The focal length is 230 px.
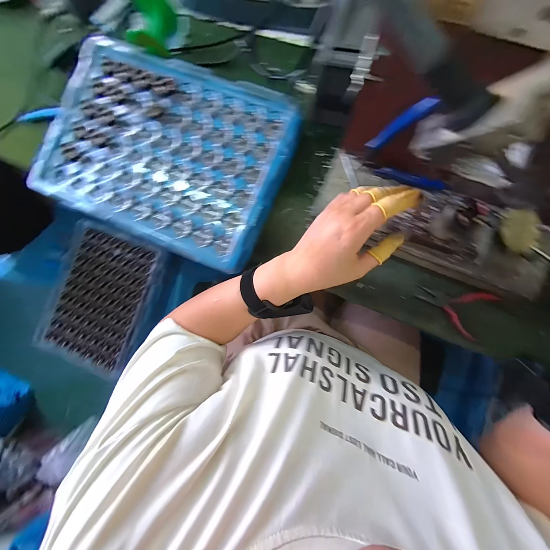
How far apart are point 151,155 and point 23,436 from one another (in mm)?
1775

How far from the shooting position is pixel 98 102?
0.394 meters

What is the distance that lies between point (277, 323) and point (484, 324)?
34.8 centimetres

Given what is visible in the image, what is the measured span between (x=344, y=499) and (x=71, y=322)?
0.778m

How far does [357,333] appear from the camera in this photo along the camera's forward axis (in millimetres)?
524

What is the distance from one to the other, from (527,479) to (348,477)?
0.270 meters

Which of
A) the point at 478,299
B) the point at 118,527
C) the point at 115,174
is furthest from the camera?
the point at 115,174

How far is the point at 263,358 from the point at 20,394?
178.2 centimetres

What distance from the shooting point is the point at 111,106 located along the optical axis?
388mm

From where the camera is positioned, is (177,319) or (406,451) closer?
(406,451)

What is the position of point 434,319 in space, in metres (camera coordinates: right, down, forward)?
(0.237, 0.066, 0.348)

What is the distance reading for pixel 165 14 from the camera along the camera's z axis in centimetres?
38.8

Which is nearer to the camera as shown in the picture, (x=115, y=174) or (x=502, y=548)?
(x=502, y=548)

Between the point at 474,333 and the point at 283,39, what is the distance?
570 millimetres

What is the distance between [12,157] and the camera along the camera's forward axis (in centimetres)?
48.8

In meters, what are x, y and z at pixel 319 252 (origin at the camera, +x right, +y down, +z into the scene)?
(0.045, -0.022, 0.235)

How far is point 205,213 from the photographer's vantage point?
1.206ft

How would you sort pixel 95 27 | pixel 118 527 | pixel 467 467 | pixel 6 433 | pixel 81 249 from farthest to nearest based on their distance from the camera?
pixel 6 433
pixel 81 249
pixel 95 27
pixel 467 467
pixel 118 527

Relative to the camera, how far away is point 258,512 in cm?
15.2

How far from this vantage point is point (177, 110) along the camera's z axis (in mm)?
372

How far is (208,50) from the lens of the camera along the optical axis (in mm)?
404

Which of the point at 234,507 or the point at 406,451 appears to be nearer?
the point at 234,507

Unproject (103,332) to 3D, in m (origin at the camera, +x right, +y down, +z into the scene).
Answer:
(-0.464, 0.155, 0.634)
